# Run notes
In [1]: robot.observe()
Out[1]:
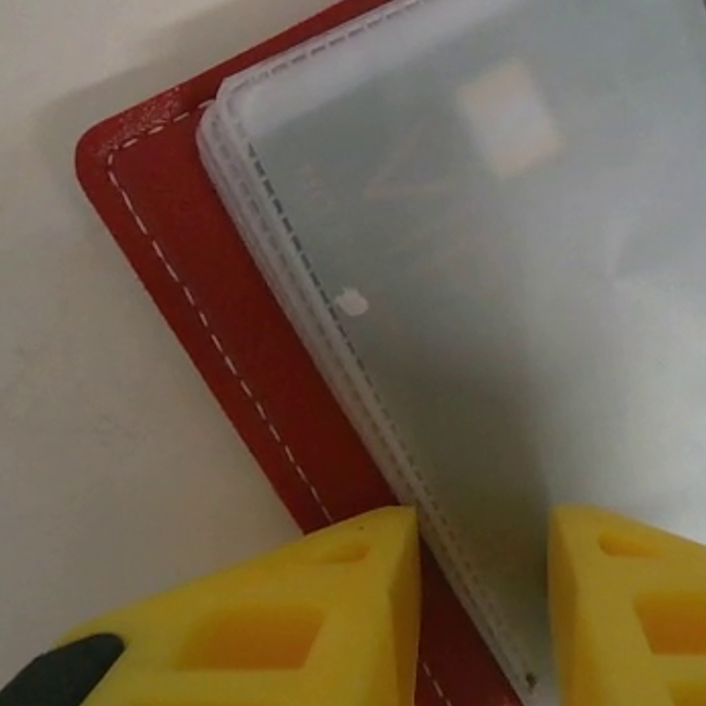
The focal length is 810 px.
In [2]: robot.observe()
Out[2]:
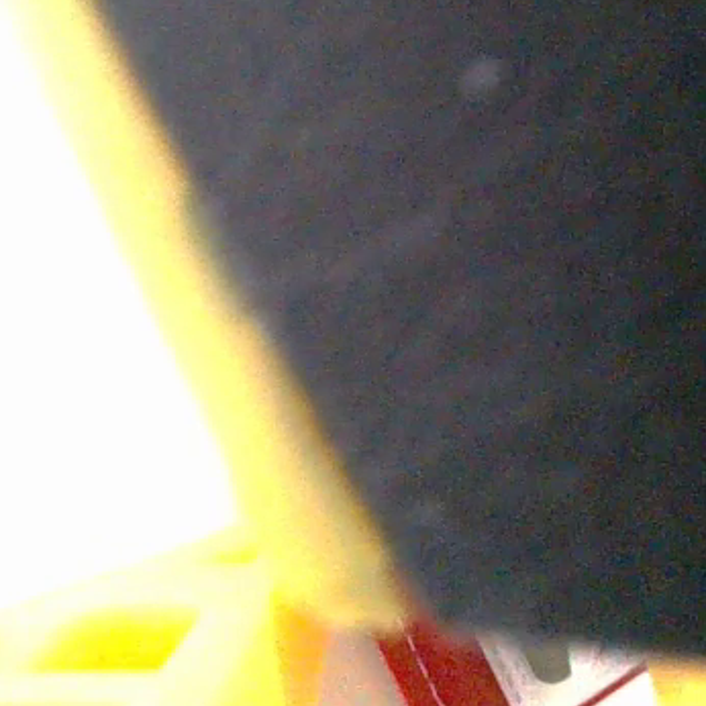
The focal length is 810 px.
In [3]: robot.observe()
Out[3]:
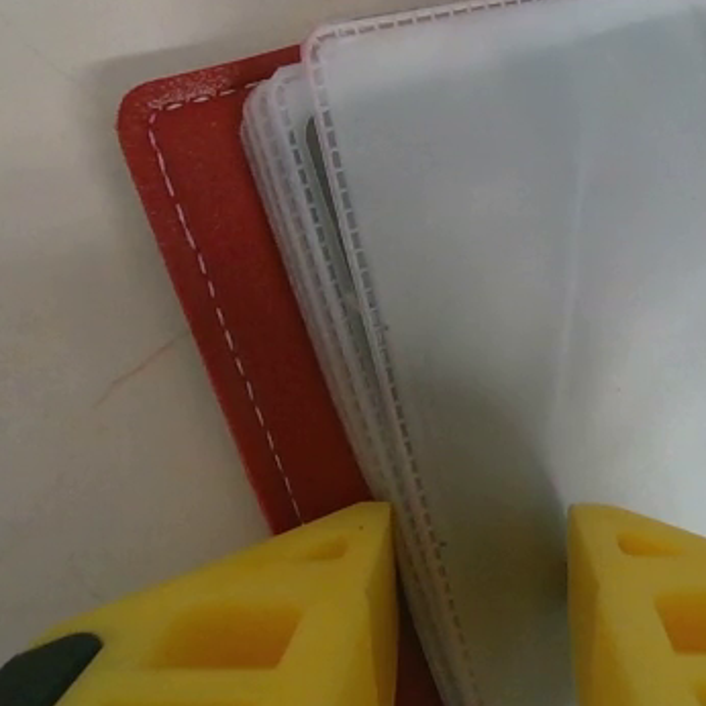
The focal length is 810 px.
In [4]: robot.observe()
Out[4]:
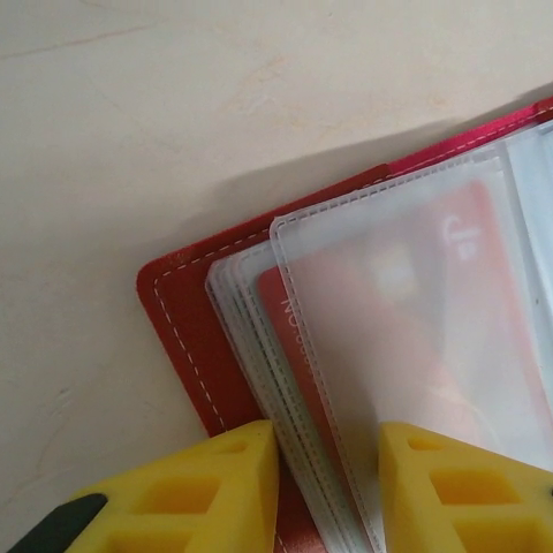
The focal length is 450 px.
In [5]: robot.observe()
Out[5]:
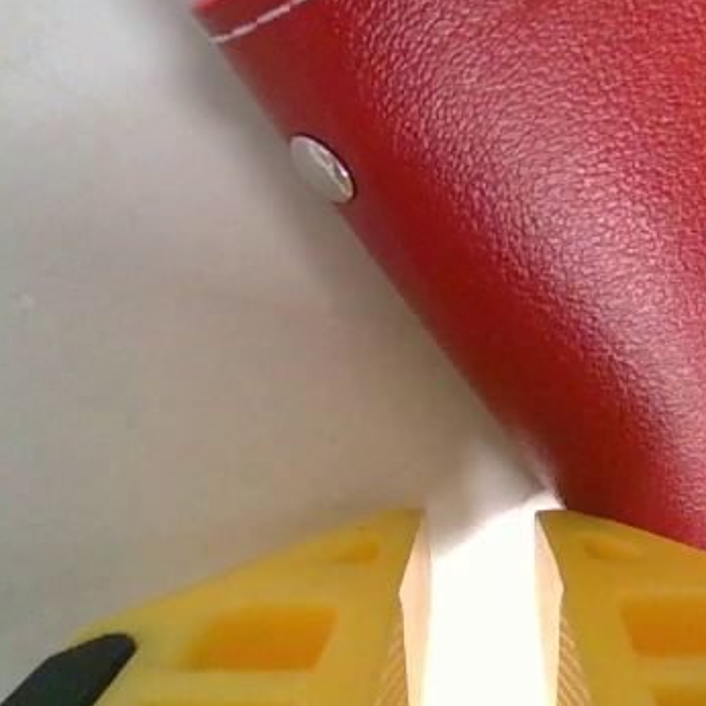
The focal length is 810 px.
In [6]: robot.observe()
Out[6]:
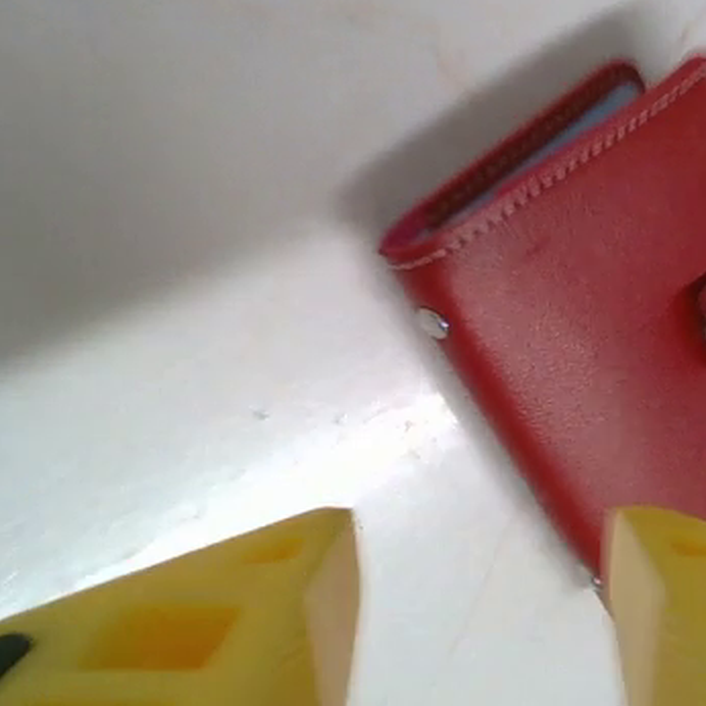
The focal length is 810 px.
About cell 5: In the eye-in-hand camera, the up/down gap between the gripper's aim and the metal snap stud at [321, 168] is 4.8 cm up.
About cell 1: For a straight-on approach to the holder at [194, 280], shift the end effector 3.3 cm left and 2.9 cm up.
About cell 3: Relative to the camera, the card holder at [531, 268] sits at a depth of 9.2 cm.
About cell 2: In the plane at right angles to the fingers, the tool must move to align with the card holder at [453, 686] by 0.4 cm left and 1.9 cm down.
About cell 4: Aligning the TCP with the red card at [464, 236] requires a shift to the right.
